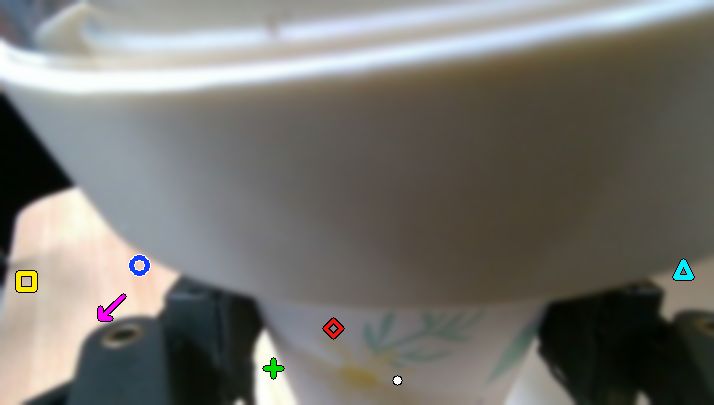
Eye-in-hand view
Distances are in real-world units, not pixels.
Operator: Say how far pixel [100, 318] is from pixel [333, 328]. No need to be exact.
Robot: 26 centimeters
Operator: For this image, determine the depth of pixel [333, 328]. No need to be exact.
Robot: 6 centimeters
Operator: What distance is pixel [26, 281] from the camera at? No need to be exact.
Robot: 30 centimeters
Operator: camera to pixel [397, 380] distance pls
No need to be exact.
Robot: 7 centimeters
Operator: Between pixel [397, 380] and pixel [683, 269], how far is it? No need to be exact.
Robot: 25 centimeters
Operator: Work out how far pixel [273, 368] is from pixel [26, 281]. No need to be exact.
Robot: 22 centimeters
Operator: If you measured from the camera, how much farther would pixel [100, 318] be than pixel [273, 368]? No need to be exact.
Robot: 5 centimeters
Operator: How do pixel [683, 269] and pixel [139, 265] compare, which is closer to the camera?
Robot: pixel [683, 269]
